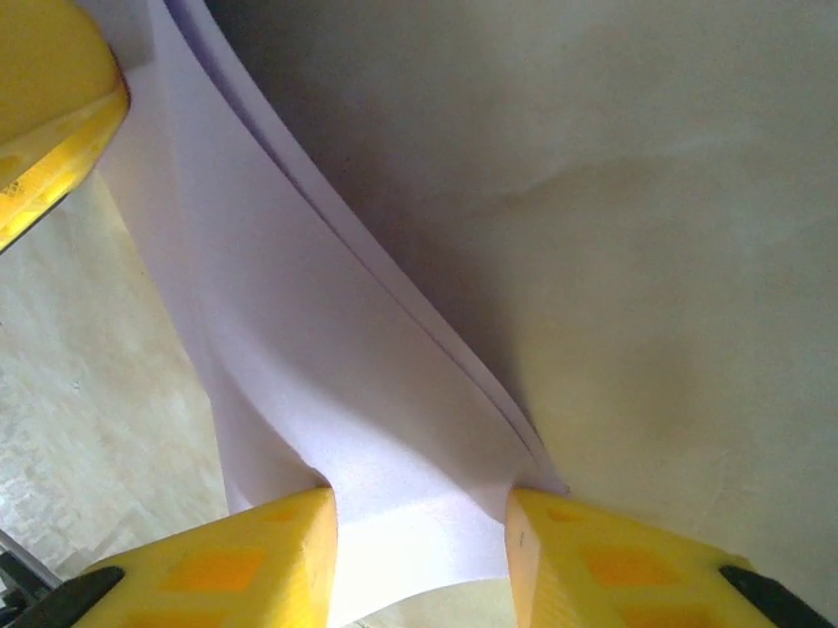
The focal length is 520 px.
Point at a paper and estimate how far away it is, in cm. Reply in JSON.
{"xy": [342, 385], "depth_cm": 10.0}
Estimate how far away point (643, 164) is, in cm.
6.2
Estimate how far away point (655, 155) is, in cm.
6.1
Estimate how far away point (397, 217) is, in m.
0.08
